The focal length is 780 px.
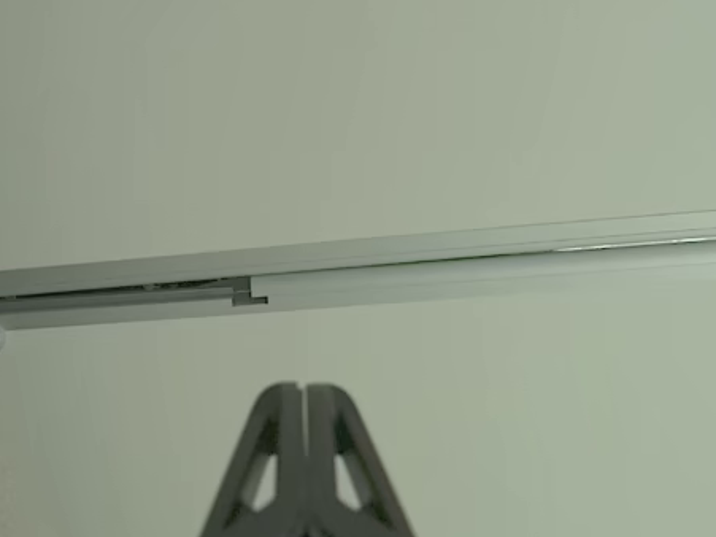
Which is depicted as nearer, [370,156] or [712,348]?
[370,156]

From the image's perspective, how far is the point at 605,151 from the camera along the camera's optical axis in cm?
73.8

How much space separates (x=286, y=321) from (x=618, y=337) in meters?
0.35

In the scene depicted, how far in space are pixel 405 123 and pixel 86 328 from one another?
36.2 cm

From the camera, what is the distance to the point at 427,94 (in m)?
0.69

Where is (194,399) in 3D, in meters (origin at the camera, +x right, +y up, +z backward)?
(-0.171, -0.138, -0.800)

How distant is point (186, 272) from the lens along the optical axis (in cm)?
73.9

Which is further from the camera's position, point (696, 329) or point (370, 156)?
point (696, 329)

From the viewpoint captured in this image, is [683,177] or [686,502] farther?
[686,502]

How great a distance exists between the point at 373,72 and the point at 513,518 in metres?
0.55

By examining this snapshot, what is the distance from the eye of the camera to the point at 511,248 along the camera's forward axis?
0.77 m

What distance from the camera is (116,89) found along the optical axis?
65.6 centimetres

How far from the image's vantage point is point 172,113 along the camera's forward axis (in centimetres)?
67.1

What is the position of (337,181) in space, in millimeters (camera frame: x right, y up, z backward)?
(-18, 77, -718)

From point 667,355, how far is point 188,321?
0.51 m

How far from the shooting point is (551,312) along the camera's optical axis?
80.3 centimetres

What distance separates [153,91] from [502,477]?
56.7cm

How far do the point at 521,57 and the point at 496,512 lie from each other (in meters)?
0.52

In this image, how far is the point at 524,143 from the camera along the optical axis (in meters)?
0.72

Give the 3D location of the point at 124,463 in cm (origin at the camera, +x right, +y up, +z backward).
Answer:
(-25.6, -21.4, -82.6)

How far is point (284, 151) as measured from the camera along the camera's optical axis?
698 millimetres
